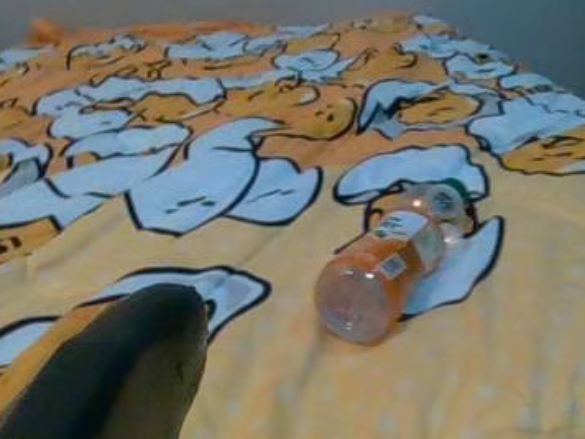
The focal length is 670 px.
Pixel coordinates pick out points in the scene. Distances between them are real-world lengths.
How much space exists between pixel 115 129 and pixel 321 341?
19.92 inches

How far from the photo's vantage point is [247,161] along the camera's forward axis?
626mm

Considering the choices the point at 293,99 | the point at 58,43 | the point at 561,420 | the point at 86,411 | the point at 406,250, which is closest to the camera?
the point at 86,411

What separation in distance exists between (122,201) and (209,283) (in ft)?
0.574

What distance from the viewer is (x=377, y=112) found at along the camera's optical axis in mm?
746

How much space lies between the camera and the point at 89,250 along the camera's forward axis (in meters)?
0.510

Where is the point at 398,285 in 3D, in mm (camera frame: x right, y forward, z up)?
(63, 388, -39)

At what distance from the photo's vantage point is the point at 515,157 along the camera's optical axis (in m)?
0.588

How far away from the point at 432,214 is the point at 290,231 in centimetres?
11.2

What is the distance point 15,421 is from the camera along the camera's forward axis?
66 millimetres

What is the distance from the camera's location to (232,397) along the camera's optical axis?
35.2 centimetres

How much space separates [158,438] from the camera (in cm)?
8.5

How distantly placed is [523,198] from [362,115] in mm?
264

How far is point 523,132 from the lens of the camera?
644 millimetres

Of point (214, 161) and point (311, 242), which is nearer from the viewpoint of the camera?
point (311, 242)

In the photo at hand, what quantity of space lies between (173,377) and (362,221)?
417 millimetres

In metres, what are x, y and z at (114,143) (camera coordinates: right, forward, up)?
(-0.191, 0.754, 0.081)

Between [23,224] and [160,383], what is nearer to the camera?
[160,383]

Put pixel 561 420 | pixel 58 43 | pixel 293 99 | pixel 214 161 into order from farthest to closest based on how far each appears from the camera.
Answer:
pixel 58 43 > pixel 293 99 > pixel 214 161 > pixel 561 420

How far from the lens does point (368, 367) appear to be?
36.1 centimetres

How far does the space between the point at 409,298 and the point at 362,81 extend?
52.0 cm

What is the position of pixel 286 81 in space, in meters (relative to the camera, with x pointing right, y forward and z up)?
(-0.006, 0.917, 0.184)

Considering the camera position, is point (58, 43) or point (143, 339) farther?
point (58, 43)
